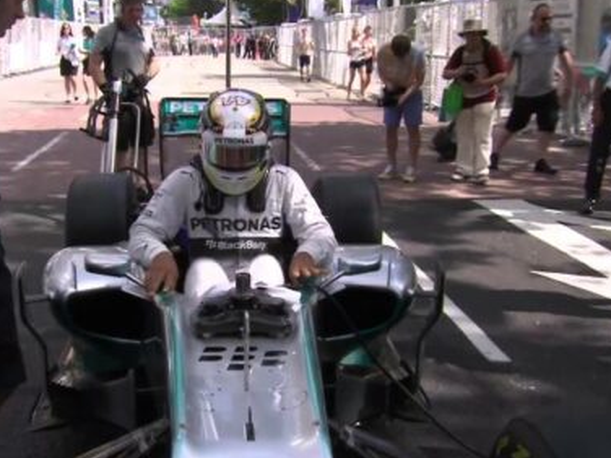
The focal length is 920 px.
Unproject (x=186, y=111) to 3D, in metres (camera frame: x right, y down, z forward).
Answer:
(-0.75, -0.74, 5.80)

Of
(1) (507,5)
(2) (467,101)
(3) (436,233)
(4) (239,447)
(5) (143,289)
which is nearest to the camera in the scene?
(4) (239,447)

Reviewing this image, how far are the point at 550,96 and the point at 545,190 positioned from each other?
1.31 m

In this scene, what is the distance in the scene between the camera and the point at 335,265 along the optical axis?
358cm

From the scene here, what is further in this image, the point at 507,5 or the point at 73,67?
the point at 73,67

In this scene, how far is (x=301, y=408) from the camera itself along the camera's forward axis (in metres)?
2.44

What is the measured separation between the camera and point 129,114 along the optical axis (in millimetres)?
7900

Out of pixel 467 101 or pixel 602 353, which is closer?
pixel 602 353

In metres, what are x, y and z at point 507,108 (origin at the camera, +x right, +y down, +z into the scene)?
(3.76, -2.25, 17.37)

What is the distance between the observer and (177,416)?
240 cm

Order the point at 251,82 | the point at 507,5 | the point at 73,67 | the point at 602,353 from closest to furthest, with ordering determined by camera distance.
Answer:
the point at 602,353 < the point at 507,5 < the point at 73,67 < the point at 251,82

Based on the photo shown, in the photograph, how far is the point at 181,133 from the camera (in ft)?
18.9

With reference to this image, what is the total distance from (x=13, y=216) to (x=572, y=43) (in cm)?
976

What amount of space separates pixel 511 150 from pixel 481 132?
121 inches

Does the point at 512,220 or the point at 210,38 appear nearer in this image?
the point at 512,220

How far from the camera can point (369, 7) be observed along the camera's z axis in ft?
103

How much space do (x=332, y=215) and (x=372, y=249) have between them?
865 millimetres

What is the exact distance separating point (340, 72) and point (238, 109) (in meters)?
25.5

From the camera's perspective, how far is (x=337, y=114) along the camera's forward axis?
18.4 metres

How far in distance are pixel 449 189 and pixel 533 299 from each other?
3917 mm

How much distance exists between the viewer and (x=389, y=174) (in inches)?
413

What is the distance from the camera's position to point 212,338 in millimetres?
2703

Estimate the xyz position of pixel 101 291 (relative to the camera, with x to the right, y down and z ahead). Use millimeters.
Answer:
(-751, 230, 3360)
